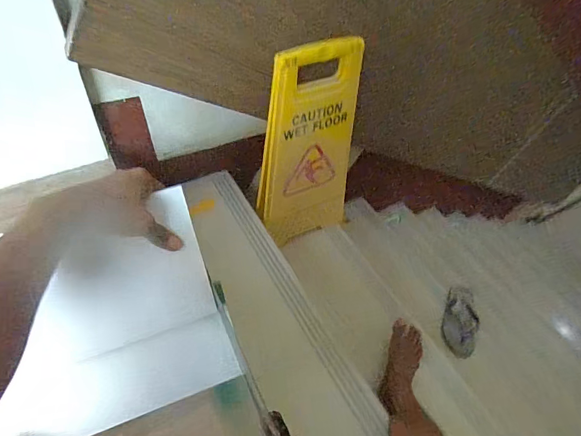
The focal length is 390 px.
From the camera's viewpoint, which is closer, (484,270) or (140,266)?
(140,266)

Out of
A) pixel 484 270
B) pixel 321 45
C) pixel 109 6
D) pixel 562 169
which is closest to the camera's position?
pixel 109 6

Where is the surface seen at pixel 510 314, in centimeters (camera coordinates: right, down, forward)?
(66.4, 29.1, 116.4)

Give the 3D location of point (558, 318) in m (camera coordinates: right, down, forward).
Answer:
(0.703, 0.264, 1.012)

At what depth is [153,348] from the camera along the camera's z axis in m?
0.47

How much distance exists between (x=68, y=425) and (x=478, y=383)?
43.27 inches

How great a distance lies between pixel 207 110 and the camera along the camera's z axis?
1.00 m

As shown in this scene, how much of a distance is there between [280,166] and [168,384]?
585mm

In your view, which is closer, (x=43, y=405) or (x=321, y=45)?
(x=43, y=405)

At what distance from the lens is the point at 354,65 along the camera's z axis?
86.3cm

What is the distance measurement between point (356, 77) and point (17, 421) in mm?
845

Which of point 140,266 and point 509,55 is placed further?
point 509,55

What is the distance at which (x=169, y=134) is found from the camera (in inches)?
38.41

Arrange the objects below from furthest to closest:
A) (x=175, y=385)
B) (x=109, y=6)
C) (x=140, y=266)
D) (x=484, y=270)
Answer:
(x=484, y=270) → (x=109, y=6) → (x=175, y=385) → (x=140, y=266)

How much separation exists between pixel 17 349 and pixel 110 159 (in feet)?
2.31

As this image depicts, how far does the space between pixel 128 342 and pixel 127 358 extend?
0.071 feet

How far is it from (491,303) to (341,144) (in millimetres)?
698

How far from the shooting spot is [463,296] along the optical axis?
1.27 metres

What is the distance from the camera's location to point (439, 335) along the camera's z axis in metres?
1.26

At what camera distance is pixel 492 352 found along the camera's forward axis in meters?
1.14

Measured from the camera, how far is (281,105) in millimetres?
829

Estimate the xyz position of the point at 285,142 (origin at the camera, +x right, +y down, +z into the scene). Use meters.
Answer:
(-0.011, -0.176, 0.900)

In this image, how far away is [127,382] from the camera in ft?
1.55
